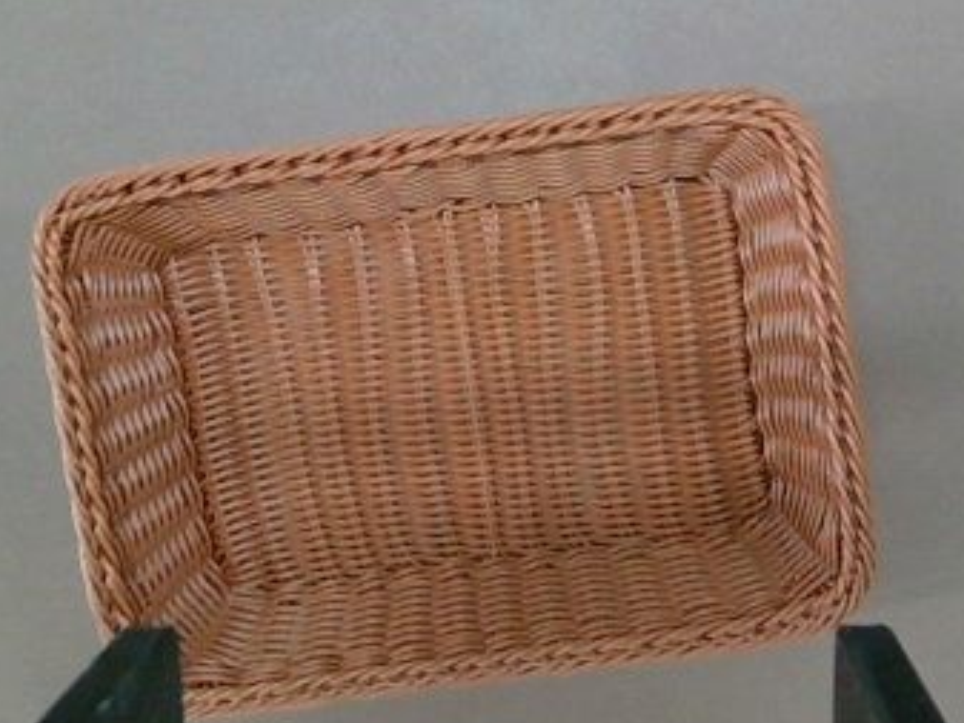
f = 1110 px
Question: Approach-axis distance from fingertips to the brown basket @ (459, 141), please.
Answer: Along where the gripper points, the separation between its tips and the brown basket is 313 mm.

Question: In which direction and by how much should the end effector translate sideways to align with the brown basket?
Answer: In the left-right direction, the brown basket is displaced from the claw by 42 mm to the left.

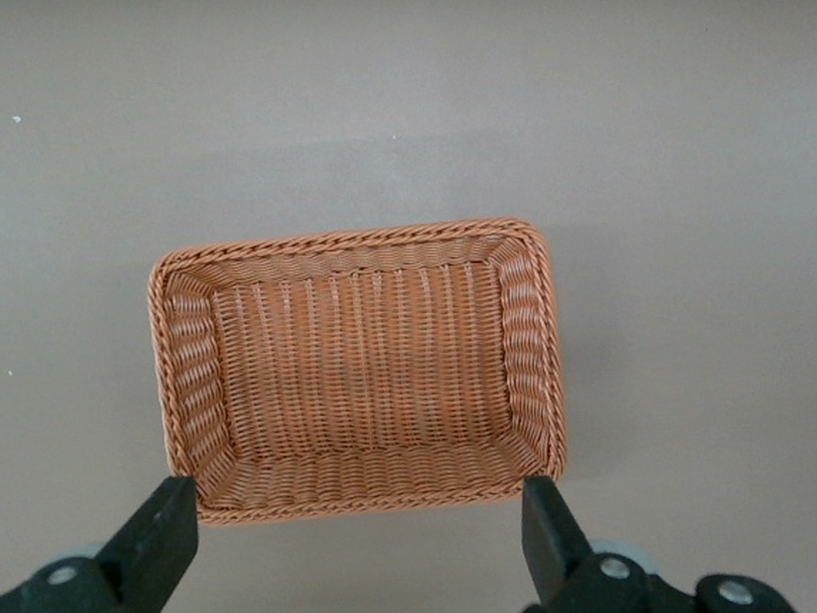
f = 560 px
Question: Approach-axis distance from fingertips to the brown basket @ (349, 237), please.
Answer: Along where the gripper points, the separation between its tips and the brown basket is 308 mm.

Question: In which direction and by how much should the end effector translate sideways to align with the brown basket?
Answer: In the left-right direction, the brown basket is displaced from the claw by 29 mm to the left.

